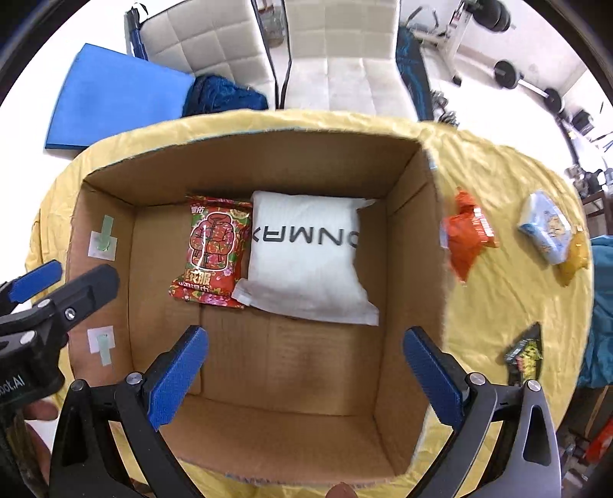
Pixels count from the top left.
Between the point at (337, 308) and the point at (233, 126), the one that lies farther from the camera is the point at (233, 126).
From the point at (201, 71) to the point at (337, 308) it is 0.848 m.
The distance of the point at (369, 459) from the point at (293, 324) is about 0.152 m.
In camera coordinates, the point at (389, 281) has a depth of 0.219 m.
